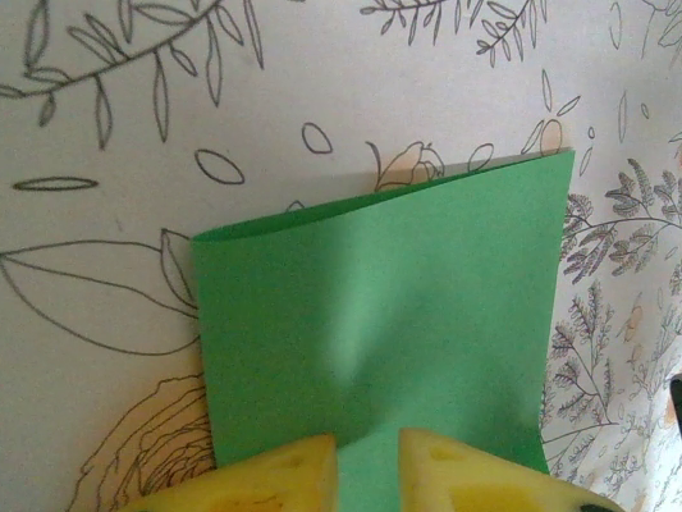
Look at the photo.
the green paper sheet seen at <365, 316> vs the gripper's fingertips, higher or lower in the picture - higher
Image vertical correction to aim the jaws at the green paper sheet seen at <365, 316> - up
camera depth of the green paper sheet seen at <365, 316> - 0.086 m
